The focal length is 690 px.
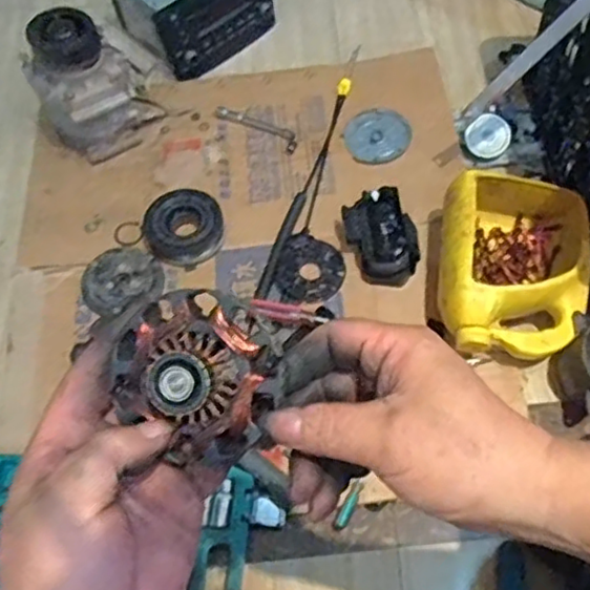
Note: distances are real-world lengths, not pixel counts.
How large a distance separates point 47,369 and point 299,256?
0.35 m

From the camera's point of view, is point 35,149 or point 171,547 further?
point 35,149

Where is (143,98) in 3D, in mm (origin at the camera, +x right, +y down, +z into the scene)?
(-236, -310, 1117)

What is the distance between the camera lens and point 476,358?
0.84 m

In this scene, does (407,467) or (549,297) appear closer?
(407,467)

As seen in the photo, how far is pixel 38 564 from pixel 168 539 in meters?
0.06

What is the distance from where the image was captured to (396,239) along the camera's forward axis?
0.87m

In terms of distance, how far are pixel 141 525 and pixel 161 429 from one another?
4.4 cm

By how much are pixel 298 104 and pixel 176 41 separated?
0.21m

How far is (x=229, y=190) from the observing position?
101.1 centimetres

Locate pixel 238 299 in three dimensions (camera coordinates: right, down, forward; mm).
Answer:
(-73, 7, 924)

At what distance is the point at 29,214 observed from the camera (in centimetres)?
104.1

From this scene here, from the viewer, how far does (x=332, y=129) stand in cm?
106.1

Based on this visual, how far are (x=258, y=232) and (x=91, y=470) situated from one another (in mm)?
714

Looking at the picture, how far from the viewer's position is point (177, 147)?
3.543 feet

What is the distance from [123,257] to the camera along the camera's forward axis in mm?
953

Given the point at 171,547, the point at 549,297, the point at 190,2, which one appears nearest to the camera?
the point at 171,547

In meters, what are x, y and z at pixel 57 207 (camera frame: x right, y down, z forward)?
(-0.344, -0.127, 1.043)

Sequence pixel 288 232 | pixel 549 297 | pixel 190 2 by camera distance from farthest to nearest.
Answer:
pixel 190 2 > pixel 288 232 > pixel 549 297

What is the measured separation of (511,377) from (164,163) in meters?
0.60

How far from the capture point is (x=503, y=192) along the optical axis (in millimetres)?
904

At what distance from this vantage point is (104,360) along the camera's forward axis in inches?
12.94
